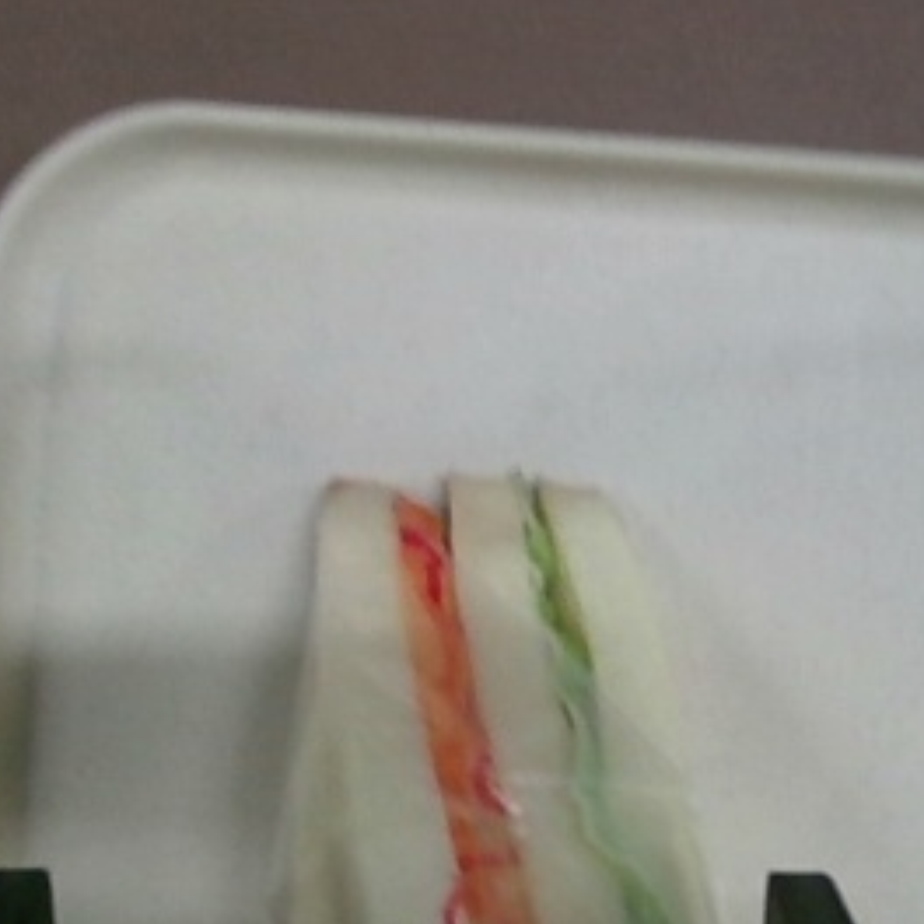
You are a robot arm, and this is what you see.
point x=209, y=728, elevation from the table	0 centimetres.
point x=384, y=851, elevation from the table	6 centimetres.
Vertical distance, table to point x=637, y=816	5 centimetres.
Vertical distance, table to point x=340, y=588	2 centimetres.
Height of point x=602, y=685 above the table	4 centimetres.
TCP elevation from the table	7 centimetres.
